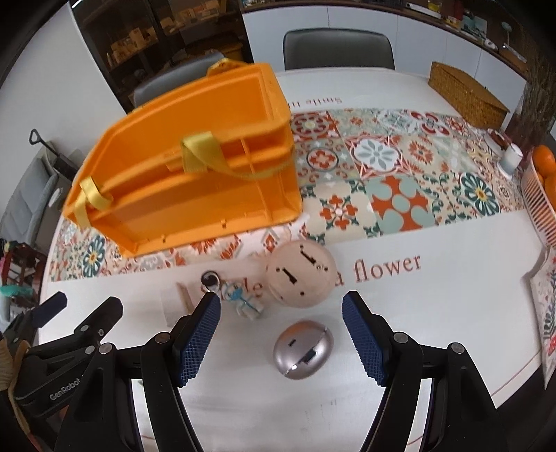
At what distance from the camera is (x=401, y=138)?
1.035 ft

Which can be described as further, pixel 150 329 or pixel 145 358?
pixel 150 329

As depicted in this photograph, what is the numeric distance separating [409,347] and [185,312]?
0.22 metres

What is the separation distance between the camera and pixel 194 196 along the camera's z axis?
213mm

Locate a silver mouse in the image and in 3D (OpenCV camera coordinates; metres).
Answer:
[302,349], at (0.019, 0.101, 0.178)

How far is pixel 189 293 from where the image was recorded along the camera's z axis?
248 millimetres

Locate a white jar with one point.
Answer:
(511,158)

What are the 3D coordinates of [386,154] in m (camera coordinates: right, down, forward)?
(0.172, -0.139, 0.303)

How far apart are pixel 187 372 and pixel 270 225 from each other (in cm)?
21.8

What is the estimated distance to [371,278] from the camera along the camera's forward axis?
225 millimetres

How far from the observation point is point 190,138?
0.13 metres

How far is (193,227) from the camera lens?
26.5 centimetres

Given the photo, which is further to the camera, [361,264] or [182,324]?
[361,264]

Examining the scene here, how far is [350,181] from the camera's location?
0.944 ft

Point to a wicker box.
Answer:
[466,93]

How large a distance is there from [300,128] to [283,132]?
0.795ft

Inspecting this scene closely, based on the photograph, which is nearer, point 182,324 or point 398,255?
point 182,324

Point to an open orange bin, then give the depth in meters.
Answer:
(195, 173), 0.169 meters

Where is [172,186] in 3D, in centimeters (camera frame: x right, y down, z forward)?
(-10.0, -4.8, 17.3)

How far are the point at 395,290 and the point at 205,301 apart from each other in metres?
0.20

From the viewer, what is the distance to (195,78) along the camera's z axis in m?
0.51
